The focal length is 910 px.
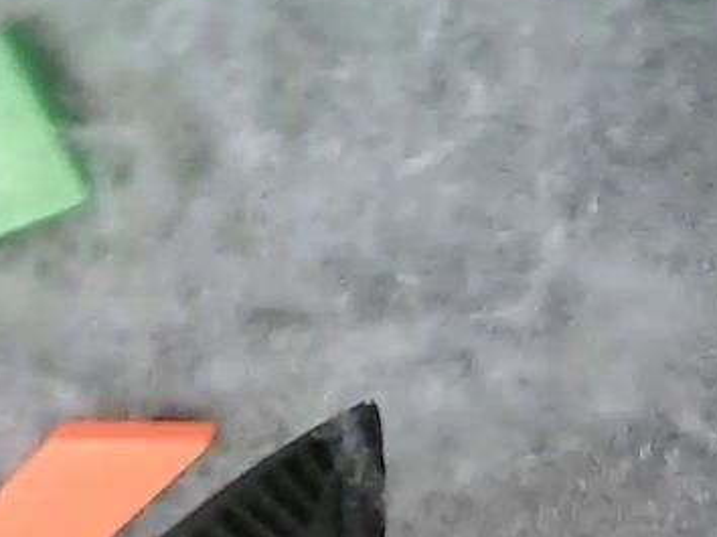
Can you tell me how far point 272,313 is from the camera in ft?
0.654

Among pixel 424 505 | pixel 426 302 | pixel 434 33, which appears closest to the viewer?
pixel 434 33

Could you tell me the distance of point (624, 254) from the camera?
0.614ft

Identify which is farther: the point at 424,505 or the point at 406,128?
the point at 424,505

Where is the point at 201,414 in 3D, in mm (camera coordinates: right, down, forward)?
(-35, 33, 211)

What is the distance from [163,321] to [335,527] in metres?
0.099

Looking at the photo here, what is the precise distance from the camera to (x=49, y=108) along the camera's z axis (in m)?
0.186

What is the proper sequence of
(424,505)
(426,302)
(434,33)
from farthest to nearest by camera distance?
(424,505)
(426,302)
(434,33)

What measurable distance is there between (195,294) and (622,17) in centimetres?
10.4

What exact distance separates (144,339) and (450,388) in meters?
0.068

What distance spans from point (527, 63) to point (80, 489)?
5.32 inches

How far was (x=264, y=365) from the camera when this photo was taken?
20.5 centimetres

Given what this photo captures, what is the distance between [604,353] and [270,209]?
0.078m

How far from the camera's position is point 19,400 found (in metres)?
0.213

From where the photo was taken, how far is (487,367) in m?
0.200

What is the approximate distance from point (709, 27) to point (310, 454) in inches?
4.45

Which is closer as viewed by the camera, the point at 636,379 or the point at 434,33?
the point at 434,33

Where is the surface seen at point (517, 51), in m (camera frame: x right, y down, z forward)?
(0.030, -0.042, 0.174)

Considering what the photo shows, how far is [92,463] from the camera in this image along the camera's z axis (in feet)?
0.685

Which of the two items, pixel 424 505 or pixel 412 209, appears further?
pixel 424 505

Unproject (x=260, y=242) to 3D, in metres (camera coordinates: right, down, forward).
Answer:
(-0.020, -0.005, 0.194)

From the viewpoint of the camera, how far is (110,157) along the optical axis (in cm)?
18.9

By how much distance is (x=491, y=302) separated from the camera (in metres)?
0.194
